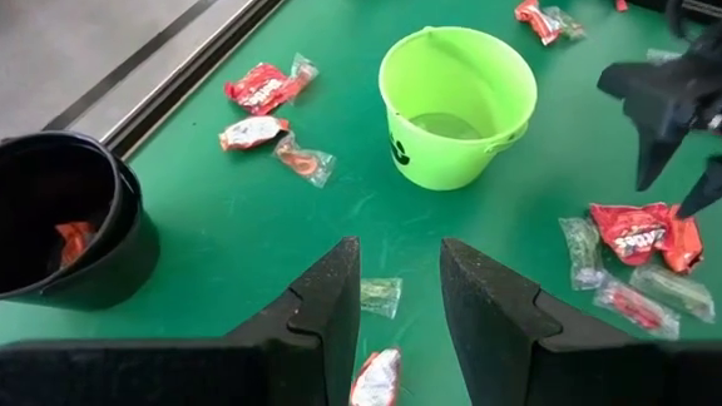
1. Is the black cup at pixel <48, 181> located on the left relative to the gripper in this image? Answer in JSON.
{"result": true}
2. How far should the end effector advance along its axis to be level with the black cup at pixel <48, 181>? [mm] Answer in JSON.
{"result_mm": 266}
